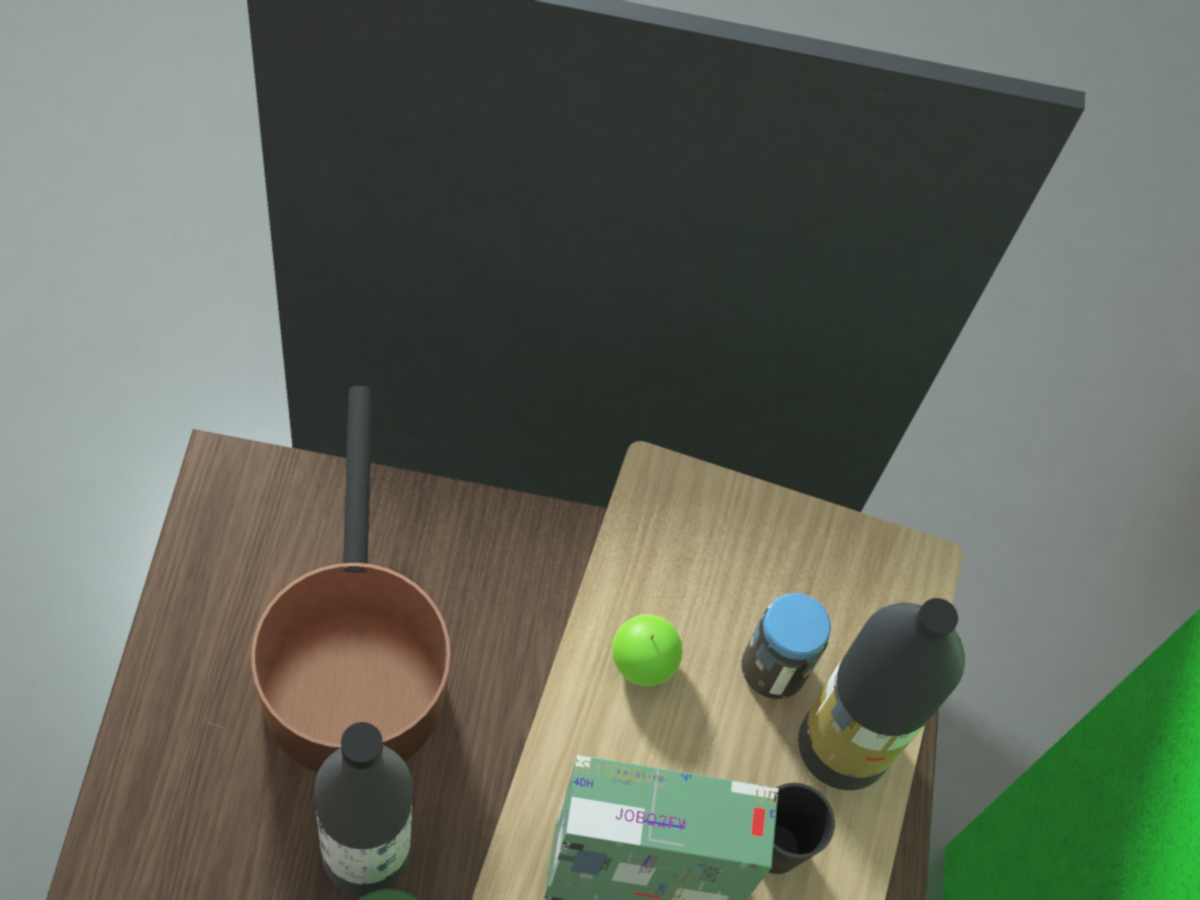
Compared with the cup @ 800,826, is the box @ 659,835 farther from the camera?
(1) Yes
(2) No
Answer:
(2) No
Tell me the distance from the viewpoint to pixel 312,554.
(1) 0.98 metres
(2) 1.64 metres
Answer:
(2) 1.64 metres
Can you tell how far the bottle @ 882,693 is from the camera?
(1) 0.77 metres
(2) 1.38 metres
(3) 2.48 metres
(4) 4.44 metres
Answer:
(2) 1.38 metres
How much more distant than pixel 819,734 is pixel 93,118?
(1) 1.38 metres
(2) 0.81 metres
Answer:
(1) 1.38 metres
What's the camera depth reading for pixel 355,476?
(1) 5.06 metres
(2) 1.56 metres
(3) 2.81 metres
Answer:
(2) 1.56 metres
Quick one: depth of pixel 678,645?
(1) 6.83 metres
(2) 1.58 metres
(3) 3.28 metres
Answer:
(2) 1.58 metres
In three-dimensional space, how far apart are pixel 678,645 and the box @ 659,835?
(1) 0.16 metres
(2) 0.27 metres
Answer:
(2) 0.27 metres
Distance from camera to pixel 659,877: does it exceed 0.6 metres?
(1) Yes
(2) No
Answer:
(1) Yes
